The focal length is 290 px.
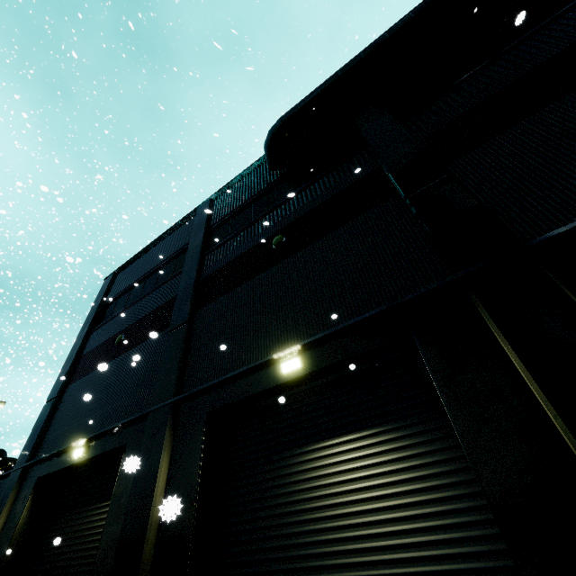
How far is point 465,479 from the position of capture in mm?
3791

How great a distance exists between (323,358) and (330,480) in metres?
2.00

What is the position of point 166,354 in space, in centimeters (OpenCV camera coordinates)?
(-371, 201, 876)

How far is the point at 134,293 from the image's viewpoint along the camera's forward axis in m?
14.1

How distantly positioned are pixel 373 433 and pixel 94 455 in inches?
333

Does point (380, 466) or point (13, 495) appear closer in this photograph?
point (380, 466)

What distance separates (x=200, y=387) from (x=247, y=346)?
4.84 ft

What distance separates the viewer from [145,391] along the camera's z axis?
28.7 feet

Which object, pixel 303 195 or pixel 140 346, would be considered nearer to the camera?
pixel 303 195

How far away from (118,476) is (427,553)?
730 centimetres

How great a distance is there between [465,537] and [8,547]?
1253 cm

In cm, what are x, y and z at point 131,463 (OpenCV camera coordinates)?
(-120, 135, 221)

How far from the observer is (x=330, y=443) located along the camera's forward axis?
5047mm

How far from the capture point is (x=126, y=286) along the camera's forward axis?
49.3 ft

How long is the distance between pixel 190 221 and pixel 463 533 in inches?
575

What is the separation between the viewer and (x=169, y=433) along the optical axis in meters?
6.89

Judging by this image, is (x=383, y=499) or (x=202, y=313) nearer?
(x=383, y=499)

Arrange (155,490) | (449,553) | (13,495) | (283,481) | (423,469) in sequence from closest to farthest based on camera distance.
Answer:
(449,553) < (423,469) < (283,481) < (155,490) < (13,495)

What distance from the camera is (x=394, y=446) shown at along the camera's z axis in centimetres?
446

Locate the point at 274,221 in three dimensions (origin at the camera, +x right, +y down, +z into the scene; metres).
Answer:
(-0.44, -2.21, 9.62)

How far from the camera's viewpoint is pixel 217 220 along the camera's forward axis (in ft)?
41.3

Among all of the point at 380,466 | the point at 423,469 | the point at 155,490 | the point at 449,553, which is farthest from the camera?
the point at 155,490

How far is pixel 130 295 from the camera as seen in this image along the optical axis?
14.4 m
